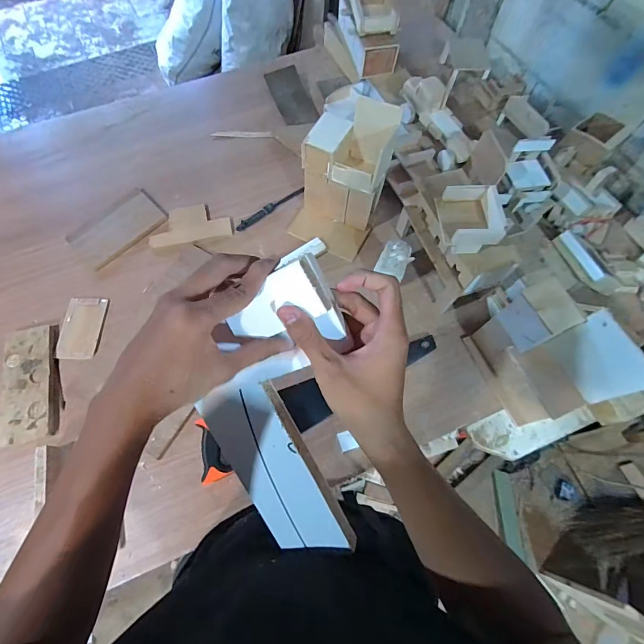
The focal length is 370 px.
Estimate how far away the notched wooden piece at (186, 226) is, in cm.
92.6
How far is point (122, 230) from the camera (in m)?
0.908
